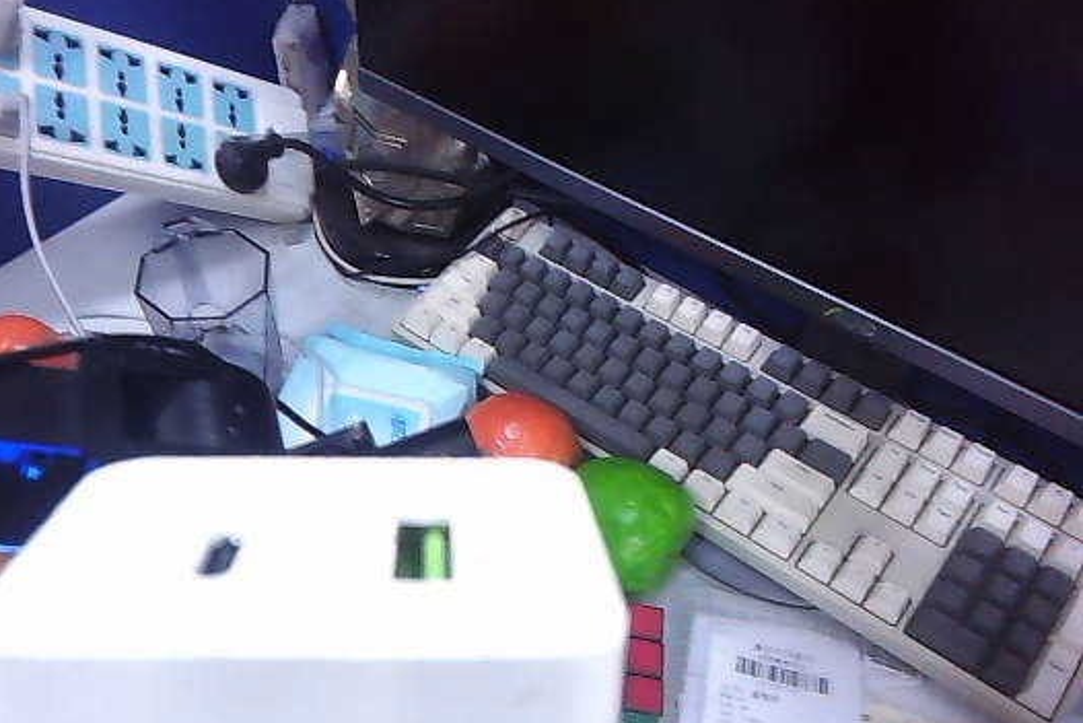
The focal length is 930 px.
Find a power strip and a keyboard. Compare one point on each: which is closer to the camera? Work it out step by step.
Power strip: at (128, 114), depth: about 62.4 cm
Keyboard: at (925, 540), depth: about 52.3 cm
Compare the depths: 52.3 < 62.4
Closer to the camera: keyboard
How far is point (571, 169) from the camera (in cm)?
48.6
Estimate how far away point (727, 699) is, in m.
0.504
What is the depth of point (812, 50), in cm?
36.1
